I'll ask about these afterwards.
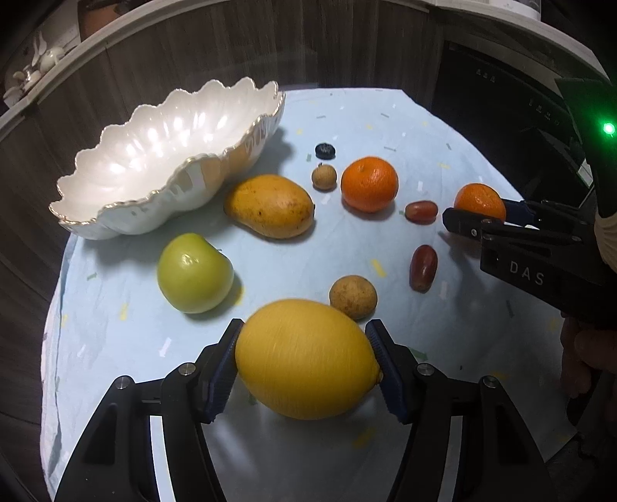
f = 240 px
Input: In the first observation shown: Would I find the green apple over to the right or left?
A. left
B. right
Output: A
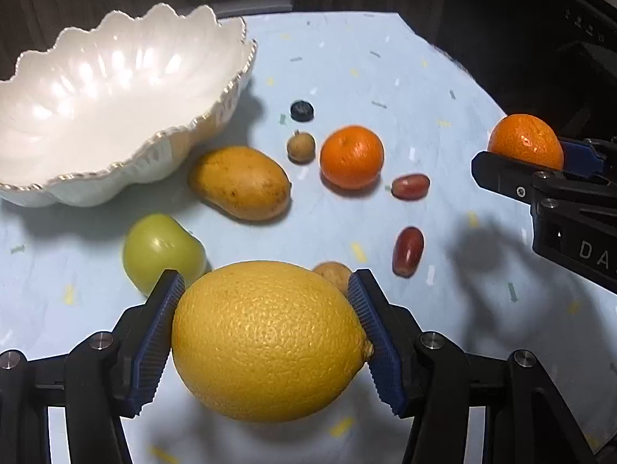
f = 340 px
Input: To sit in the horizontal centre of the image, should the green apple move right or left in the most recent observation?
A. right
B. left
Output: A
